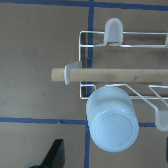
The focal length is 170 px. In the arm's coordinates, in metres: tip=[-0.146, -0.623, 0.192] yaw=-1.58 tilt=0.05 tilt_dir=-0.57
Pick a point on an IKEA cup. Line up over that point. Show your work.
IKEA cup: at (111, 126)
Where the gripper would land: (111, 129)
Gap right in the image ≈ 0.000 m
Gap up in the image ≈ 0.003 m
Image right, in the arm's axes = (cos(yaw), sin(yaw)) = (cos(-1.58), sin(-1.58)) = (-0.009, -1.000)
Image up, in the arm's axes = (-sin(yaw), cos(yaw)) = (1.000, -0.009)
Move = gap right · image right + gap up · image up = 0.000 · (-0.009, -1.000) + 0.003 · (1.000, -0.009) = (0.003, 0.000) m
Goal = tip + move = (-0.146, -0.623) + (0.003, 0.000) = (-0.143, -0.623) m
Length of the move = √(0.003² + 0.000²) = 0.003 m
Lined up before the move (within 0.02 m)? 0.003 < 0.02, so yes
